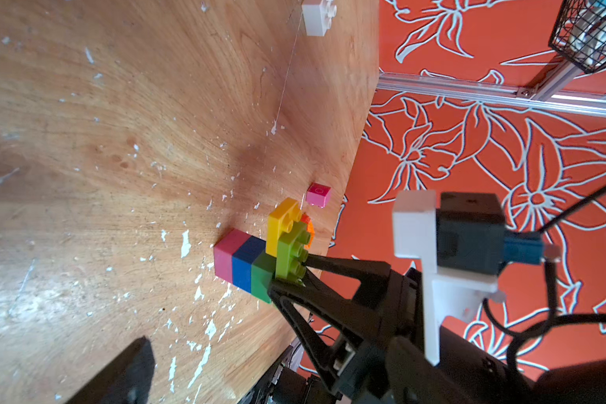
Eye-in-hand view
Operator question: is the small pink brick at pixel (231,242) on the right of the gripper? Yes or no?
No.

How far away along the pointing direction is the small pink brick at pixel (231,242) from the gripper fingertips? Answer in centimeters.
13 cm.

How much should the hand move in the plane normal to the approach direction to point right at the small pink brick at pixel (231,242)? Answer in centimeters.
3 cm left and 5 cm down.

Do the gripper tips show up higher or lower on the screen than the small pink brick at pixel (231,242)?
Lower.

